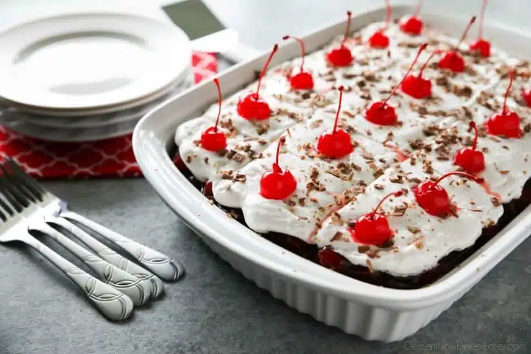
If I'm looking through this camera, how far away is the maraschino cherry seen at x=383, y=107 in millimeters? roughly 649 millimeters
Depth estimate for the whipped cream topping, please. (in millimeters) roughly 627 millimeters
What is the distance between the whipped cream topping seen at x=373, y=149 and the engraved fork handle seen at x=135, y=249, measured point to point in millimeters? roughly 175 millimeters
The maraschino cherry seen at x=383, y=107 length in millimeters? roughly 67 millimeters
